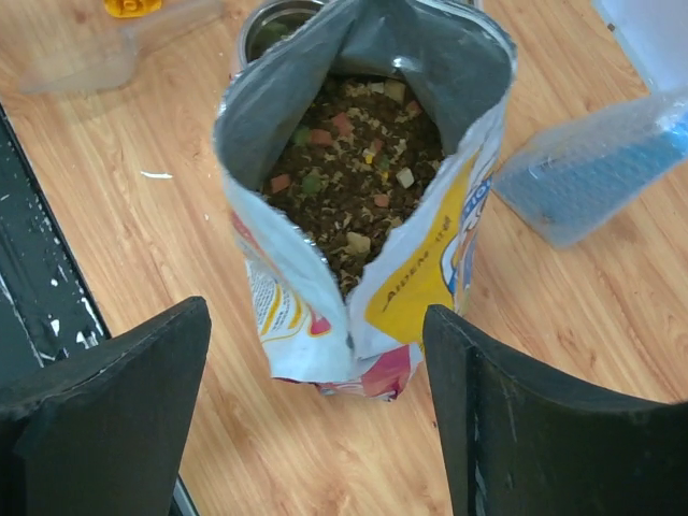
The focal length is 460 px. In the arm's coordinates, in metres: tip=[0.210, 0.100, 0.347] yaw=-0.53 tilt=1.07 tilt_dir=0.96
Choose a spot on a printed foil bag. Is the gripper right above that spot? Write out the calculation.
Printed foil bag: pixel (342, 346)
Going straight down, the gripper lands at: (295, 325)
Offset right in the picture ≈ 0.022 m
Offset up in the picture ≈ -0.012 m
Picture right, in the arm's axes = (cos(yaw), sin(yaw)) = (cos(-0.53), sin(-0.53)) = (0.863, -0.506)
Picture up, in the arm's axes = (-sin(yaw), cos(yaw)) = (0.506, 0.863)
Move = offset right * picture right + offset up * picture up = 0.022 * (0.863, -0.506) + (-0.012) * (0.506, 0.863) = (0.013, -0.021) m
Target = tip + move = (0.210, 0.100) + (0.013, -0.021) = (0.223, 0.079) m
Distance to move = sqrt(0.013^2 + (-0.021)^2) = 0.025 m
Lined up (within 0.02 m)? 0.025 >= 0.02, so no
